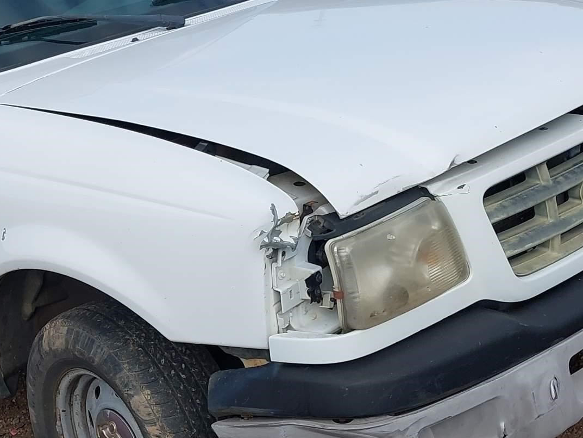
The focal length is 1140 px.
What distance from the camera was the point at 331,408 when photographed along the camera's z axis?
2533 millimetres

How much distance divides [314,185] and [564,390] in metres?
0.83

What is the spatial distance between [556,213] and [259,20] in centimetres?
120

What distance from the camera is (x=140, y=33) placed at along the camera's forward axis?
3.59 metres

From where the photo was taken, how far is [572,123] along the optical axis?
294 cm

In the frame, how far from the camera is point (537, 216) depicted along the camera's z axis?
2.84 metres

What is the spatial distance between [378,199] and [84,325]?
92 cm

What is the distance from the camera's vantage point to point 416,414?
8.37 feet

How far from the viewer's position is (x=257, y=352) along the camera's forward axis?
266 cm

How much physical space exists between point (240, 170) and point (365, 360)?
1.67 ft

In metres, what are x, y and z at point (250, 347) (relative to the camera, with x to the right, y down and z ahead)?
(-0.09, 0.29, 2.61)

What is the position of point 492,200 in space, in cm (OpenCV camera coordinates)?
(46, -4, 273)

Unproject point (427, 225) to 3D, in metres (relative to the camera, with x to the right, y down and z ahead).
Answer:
(0.30, 0.02, 2.60)

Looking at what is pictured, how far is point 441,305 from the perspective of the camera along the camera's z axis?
2.64 meters

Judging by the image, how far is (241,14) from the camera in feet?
12.3

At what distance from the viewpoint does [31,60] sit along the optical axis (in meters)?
3.40

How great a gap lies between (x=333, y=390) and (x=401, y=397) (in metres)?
0.15

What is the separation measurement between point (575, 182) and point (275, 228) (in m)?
0.82
